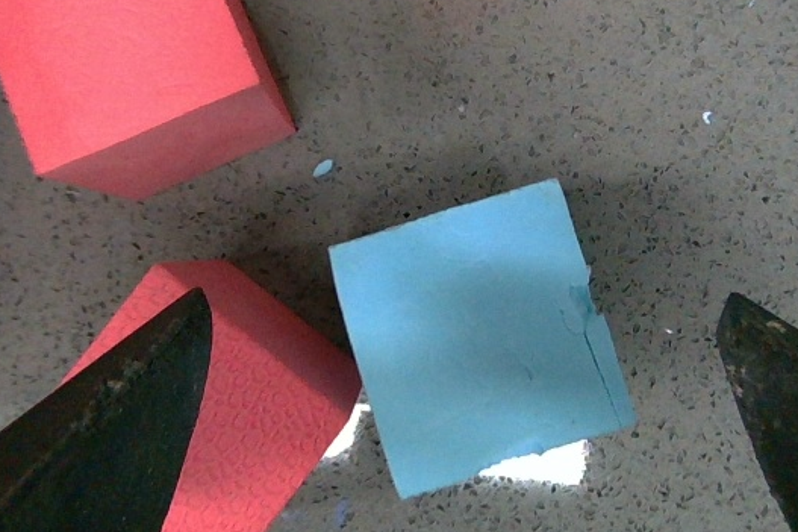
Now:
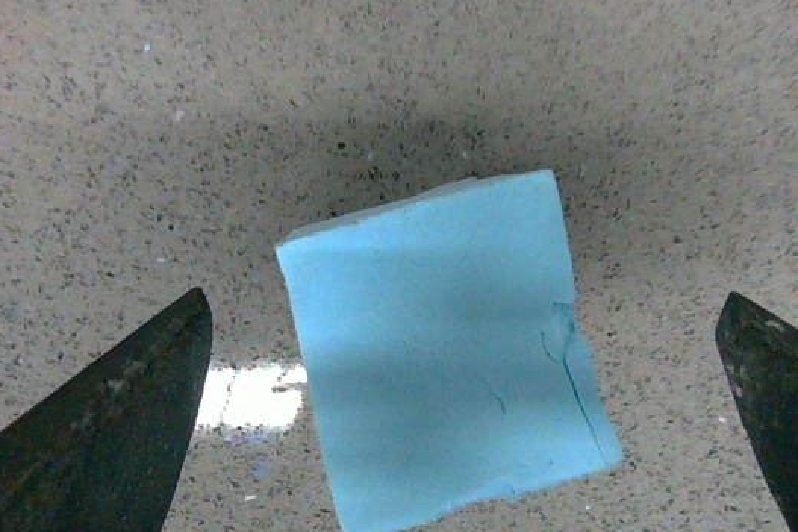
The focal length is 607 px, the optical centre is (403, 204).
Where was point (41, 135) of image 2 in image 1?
[638, 83]
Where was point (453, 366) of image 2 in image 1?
moved
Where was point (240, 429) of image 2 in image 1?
out of view
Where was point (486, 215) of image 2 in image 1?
moved
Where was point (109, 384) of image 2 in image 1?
on the gripper
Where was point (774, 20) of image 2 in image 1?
out of view
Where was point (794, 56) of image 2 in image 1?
out of view
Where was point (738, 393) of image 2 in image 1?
on the gripper
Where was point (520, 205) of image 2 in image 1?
moved
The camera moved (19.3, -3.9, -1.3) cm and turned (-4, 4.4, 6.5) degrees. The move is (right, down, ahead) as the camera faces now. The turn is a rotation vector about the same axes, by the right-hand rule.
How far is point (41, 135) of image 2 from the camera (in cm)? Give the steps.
In image 1: (638, 83)
Lens distortion: small
With the camera's turn undone = (638, 83) rotated by (4, -4.4, -6.5) degrees = (572, 19)
Parallax in x = 572 - 41 = 531 px
Pixels from centre = 572 - 403 = 169 px
Depth = (focal length * move right - pixels from centre * move ahead) / parallax = (607 * 19.3 - 169 * (-1.3)) / 531 = (11715.1 - (-219.7)) / 531 = 11934.8 / 531 = 22.5 cm
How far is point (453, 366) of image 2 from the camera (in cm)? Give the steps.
In image 1: it moved, so can't triangulate
Estimated depth ≈ 11.8 cm
